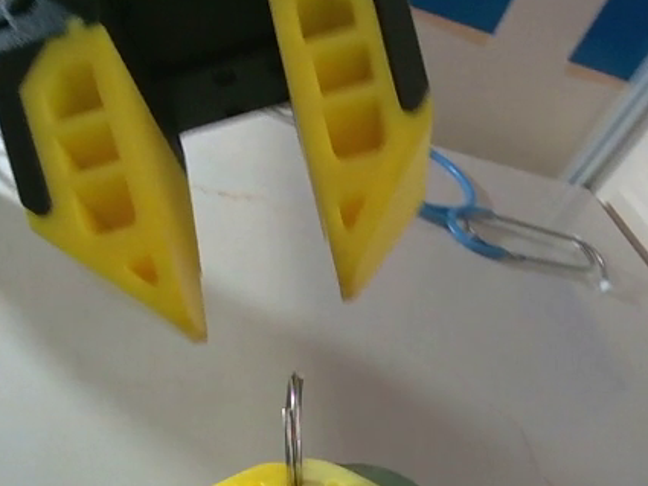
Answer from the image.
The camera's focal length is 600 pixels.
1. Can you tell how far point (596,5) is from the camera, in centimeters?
Depth: 72.6 centimeters.
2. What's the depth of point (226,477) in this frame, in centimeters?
Somewhere near 31.5 centimeters.
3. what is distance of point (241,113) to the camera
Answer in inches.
6.9 inches, roughly.
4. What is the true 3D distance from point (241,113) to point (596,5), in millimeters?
About 690 millimeters.
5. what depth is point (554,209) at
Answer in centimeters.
I'd estimate 74.5 centimeters.
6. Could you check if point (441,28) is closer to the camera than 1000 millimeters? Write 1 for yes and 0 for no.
1
